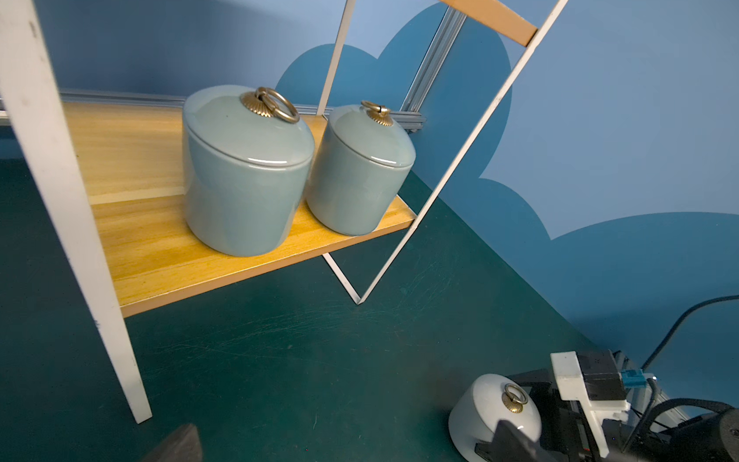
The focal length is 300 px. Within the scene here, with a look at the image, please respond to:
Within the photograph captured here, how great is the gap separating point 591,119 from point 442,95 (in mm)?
315

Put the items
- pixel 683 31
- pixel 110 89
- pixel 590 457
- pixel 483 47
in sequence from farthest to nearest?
pixel 483 47 → pixel 683 31 → pixel 110 89 → pixel 590 457

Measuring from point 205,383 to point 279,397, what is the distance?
0.247 ft

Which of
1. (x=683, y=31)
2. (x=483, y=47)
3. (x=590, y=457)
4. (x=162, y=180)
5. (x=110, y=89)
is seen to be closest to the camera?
(x=162, y=180)

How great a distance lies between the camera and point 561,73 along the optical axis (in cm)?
63.5

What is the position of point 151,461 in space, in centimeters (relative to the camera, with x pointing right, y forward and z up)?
(-5.5, 6.5, -5.4)

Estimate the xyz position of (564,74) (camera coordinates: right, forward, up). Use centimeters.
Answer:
(37.3, 63.3, 28.0)

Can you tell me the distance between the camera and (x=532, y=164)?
690 mm

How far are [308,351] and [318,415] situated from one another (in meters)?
0.067

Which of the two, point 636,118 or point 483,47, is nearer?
point 636,118

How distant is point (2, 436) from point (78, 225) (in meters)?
0.239

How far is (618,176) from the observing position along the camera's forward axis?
605 millimetres

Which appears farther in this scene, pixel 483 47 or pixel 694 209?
pixel 483 47

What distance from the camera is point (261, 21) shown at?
47.3 cm

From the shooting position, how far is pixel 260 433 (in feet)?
0.859

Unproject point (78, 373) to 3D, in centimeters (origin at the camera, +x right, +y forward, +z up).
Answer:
(-25.7, 22.9, -11.7)

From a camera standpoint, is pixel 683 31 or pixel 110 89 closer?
pixel 110 89

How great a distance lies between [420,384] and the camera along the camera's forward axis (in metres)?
0.377

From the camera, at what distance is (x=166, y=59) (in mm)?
410

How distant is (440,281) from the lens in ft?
1.747

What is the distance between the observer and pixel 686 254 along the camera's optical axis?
22.22 inches

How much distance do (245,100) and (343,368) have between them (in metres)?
0.290

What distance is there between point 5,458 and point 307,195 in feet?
0.949
